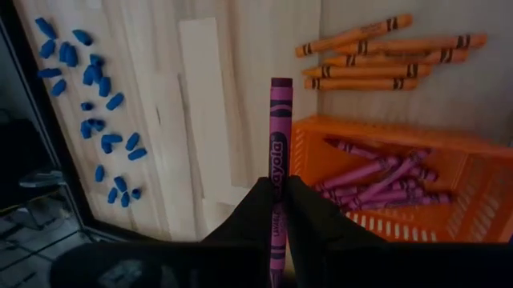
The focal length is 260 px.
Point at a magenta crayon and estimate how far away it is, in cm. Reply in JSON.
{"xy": [418, 155], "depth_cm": 19.6}
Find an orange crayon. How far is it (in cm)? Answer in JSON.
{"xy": [467, 41], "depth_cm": 16.5}
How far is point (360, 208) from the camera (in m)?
0.234
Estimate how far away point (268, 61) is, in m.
0.227
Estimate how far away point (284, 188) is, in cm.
10.1
